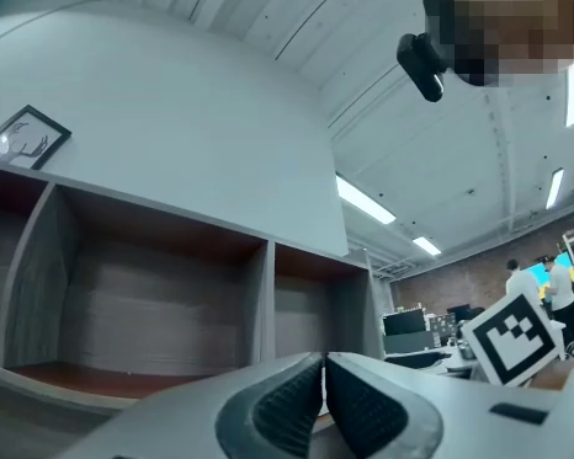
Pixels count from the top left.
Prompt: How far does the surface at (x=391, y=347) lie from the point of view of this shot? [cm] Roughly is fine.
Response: 177 cm

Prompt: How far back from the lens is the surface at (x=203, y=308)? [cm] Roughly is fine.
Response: 30 cm

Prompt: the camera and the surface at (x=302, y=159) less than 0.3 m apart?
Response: no

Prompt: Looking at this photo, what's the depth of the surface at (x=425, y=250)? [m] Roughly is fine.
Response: 3.13 m

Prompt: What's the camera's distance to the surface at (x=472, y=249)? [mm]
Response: 2949 mm

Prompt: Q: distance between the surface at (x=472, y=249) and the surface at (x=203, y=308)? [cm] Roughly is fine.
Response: 505 cm

